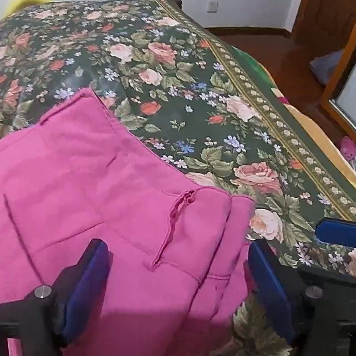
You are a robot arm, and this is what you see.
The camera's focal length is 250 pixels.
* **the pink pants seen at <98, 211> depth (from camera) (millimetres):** 139
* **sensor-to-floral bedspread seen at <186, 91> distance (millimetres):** 344
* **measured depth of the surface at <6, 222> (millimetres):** 122
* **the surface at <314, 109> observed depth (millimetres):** 1245
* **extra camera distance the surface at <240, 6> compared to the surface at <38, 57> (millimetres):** 1172
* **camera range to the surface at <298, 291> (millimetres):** 73
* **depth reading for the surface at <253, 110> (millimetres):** 347
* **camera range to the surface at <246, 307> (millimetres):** 128
